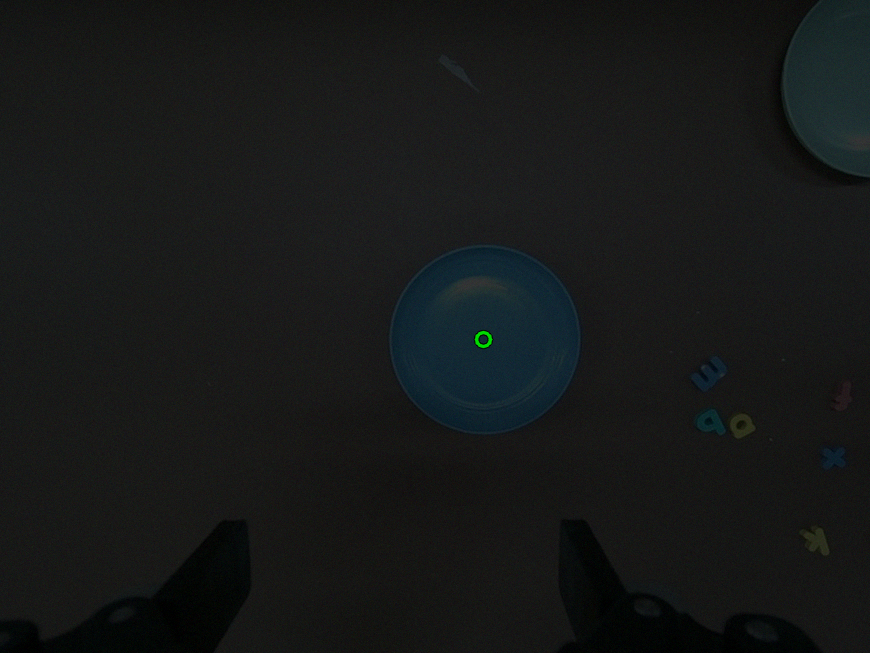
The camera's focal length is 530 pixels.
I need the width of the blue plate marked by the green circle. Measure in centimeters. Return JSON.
{"answer_cm": 19.7}
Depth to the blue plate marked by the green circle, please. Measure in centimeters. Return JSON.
{"answer_cm": 56.3}
